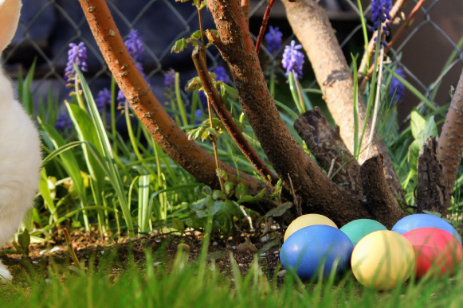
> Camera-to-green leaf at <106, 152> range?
The green leaf at <106, 152> sits about 0.77 m away.
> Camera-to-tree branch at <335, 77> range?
The tree branch at <335, 77> sits about 0.80 m away.
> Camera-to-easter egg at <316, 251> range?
The easter egg at <316, 251> sits about 0.59 m away.
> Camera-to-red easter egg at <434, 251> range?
The red easter egg at <434, 251> sits about 0.60 m away.
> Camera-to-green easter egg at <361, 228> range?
The green easter egg at <361, 228> sits about 0.64 m away.
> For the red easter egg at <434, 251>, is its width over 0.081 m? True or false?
false
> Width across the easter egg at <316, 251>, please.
Looks like 0.04 m.
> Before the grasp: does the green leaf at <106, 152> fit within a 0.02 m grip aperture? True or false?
true
